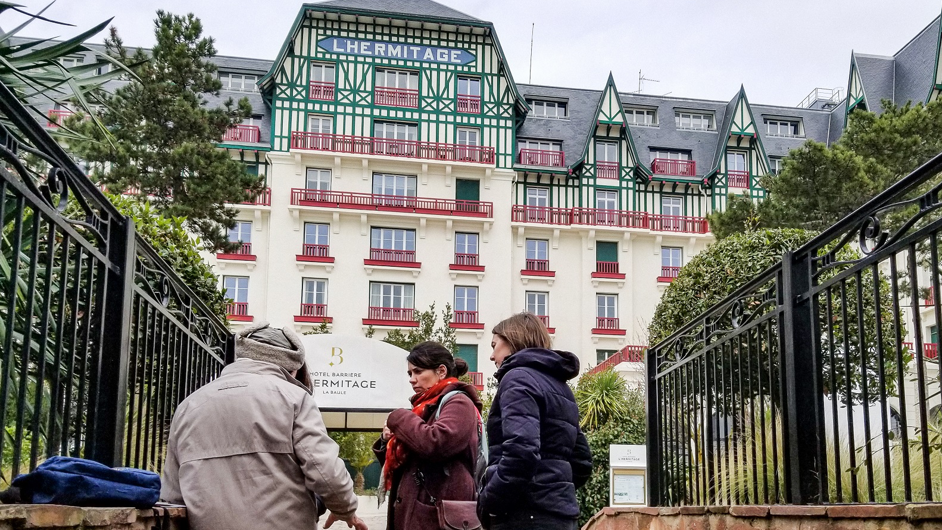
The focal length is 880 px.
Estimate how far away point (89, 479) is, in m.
2.369
